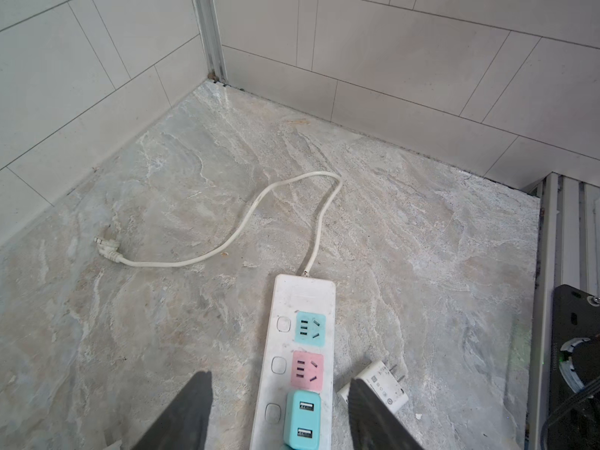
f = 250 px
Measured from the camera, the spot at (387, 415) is 7 centimetres away.
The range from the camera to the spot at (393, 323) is 33 centimetres.
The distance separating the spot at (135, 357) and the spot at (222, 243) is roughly 17 centimetres.
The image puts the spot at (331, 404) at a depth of 26 centimetres.
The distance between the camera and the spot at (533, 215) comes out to 43 centimetres.
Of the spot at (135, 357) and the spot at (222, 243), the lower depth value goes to the spot at (135, 357).
